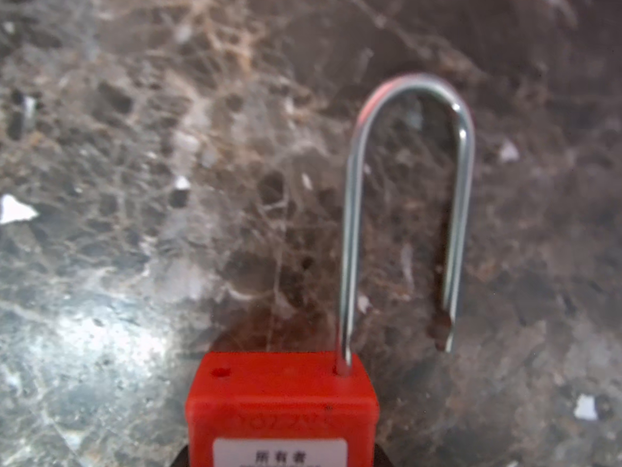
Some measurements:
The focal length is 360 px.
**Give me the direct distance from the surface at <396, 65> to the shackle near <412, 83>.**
0.005m

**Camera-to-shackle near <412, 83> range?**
0.080m

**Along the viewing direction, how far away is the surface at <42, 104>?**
0.073m

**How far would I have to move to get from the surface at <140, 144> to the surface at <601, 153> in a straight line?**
0.102m

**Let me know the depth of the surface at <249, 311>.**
0.086m

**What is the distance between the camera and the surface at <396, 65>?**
0.079m

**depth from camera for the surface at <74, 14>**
0.071m

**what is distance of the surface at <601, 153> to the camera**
0.088m

